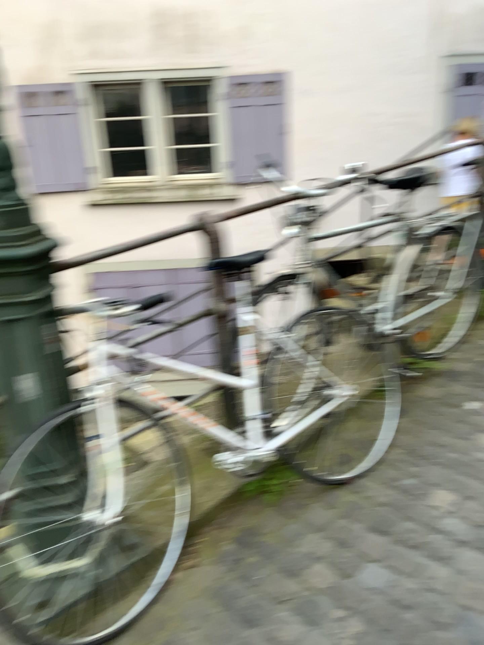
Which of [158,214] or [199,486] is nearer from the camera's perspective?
[158,214]

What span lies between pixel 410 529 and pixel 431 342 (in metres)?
1.39

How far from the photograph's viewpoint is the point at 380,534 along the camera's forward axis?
179cm

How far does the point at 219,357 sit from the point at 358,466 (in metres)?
0.70

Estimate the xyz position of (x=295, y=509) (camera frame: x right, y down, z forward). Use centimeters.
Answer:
(19, 68, 192)

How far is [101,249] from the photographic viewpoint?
157 cm

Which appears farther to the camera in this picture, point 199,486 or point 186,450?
point 186,450

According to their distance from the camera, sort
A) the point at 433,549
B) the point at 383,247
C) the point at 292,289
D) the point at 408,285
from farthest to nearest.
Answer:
1. the point at 408,285
2. the point at 383,247
3. the point at 292,289
4. the point at 433,549

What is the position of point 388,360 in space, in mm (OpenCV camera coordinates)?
(760, 208, 2797)

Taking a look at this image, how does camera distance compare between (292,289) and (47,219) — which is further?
(292,289)

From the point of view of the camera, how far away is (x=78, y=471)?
5.13 ft

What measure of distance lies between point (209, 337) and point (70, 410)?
2.00 feet

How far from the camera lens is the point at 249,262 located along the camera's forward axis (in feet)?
6.16

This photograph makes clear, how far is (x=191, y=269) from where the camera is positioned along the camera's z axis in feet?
5.24

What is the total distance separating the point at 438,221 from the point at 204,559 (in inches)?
77.3

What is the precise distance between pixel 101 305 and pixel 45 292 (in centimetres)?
14

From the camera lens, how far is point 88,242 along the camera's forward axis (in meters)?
1.55

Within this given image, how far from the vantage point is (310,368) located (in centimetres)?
199

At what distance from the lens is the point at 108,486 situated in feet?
5.17

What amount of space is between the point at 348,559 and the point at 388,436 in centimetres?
68

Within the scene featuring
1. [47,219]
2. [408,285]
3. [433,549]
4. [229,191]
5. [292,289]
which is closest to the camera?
[47,219]

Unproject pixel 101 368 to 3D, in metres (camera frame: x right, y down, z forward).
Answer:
(-0.41, 0.14, 1.55)

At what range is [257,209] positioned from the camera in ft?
6.52
